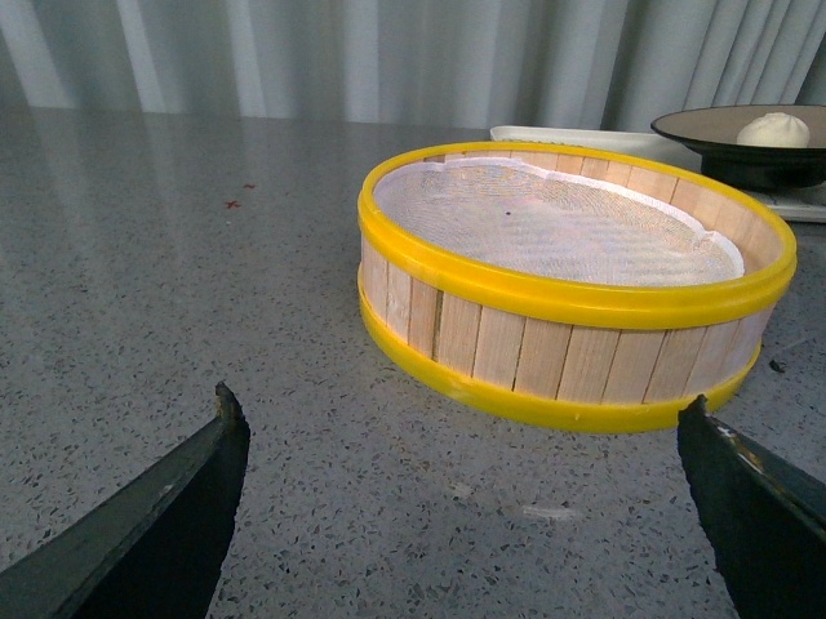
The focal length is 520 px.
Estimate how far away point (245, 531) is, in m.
0.163
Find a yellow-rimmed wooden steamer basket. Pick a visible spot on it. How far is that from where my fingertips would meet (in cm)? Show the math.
Where the fingertips would meet: at (457, 425), depth ≈ 10.2 cm
Yellow-rimmed wooden steamer basket: at (532, 348), depth ≈ 19.4 cm
Forward = object depth − fingertip depth = 19.4 − 10.2 = 9.2 cm
Right of the fingertips ≈ 3.6 cm
Down from the fingertips ≈ -1.0 cm
Distance = √(forward² + right² + down²) = √(9.2² + 3.6² + (-1.0)²) = 9.9 cm
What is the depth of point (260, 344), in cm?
25.2
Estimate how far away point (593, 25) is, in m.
0.627
